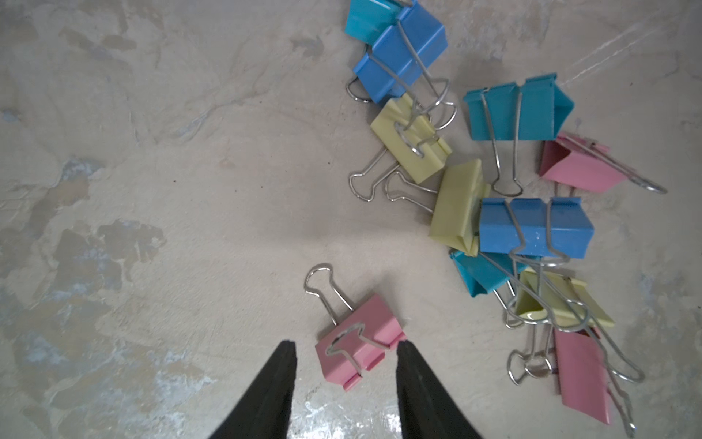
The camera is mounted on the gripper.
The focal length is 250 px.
**As a shutter curtain closes across the frame starting from the left, which is hidden last, the loose binder clips at (527, 228) or the pink clip at (358, 338)?**
the loose binder clips

**Suppose the loose binder clips at (527, 228) gets bumped rightward in the photo. Does that move it toward the centre?**
no

